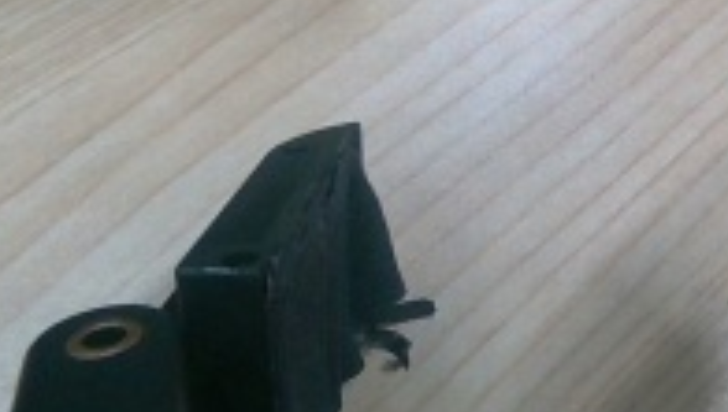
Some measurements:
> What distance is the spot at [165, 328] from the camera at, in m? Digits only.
0.068
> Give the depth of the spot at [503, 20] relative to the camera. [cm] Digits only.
13.6
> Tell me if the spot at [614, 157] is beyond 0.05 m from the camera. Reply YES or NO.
YES.
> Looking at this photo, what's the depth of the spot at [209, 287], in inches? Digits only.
2.7
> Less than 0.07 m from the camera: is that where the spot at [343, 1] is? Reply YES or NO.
NO.
